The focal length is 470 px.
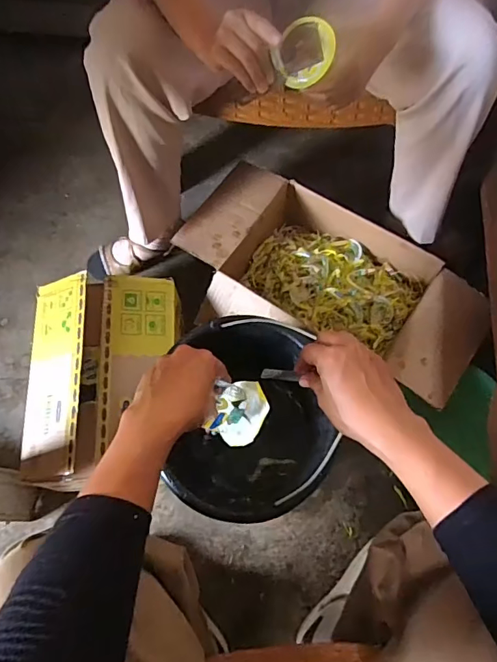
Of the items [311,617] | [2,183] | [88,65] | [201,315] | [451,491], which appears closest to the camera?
[451,491]

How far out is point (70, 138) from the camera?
3.482 ft

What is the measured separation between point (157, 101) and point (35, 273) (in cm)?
49.0

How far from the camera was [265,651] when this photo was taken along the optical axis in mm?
492

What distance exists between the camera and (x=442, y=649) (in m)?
0.385

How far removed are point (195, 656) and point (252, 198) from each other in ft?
2.295

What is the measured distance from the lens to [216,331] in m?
0.682

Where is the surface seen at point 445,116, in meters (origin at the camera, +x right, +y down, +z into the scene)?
(0.272, -0.296, 0.645)

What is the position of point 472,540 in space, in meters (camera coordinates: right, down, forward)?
(0.174, 0.162, 0.364)

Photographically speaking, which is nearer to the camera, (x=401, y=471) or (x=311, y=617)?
(x=401, y=471)

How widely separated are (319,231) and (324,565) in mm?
624

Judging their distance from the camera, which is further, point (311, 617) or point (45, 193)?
point (45, 193)

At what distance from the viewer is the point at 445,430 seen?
79.7 cm

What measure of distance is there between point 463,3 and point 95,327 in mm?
696

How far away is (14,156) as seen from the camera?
104.7 cm

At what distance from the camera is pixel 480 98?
23.96 inches

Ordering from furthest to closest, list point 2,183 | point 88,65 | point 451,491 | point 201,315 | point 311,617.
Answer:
point 2,183
point 201,315
point 311,617
point 88,65
point 451,491

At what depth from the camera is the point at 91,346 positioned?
777 mm

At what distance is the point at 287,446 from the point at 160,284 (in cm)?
35.0

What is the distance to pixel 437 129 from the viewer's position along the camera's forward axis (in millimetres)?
668

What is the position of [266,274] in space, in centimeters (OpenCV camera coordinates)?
(3.5, -11.0, 91.7)

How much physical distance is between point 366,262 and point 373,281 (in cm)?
4.8

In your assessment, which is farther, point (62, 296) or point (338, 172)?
point (338, 172)
